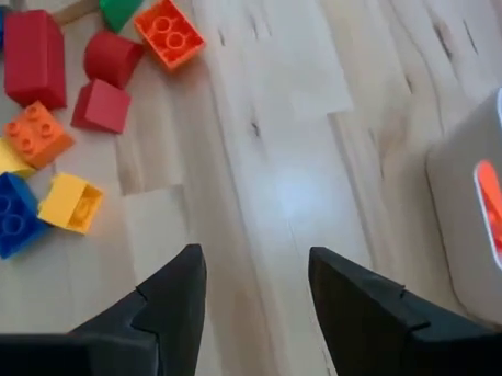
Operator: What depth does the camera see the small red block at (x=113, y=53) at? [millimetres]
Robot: I'd estimate 249 mm.
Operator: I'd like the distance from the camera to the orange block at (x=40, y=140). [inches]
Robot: Depth: 9 in.
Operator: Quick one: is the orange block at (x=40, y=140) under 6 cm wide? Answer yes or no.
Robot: Yes
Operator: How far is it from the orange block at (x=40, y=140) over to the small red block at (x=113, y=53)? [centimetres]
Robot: About 8 cm apart.
